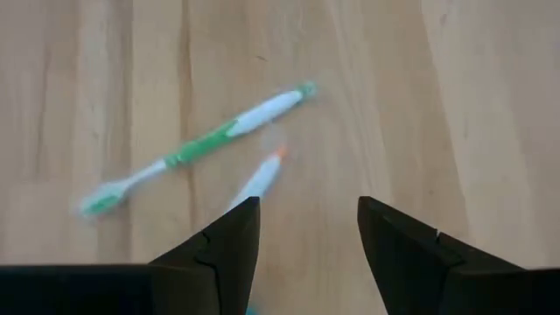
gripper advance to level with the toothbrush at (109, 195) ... 9 cm
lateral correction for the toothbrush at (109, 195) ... left
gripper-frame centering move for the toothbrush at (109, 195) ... 14 cm left / 4 cm down
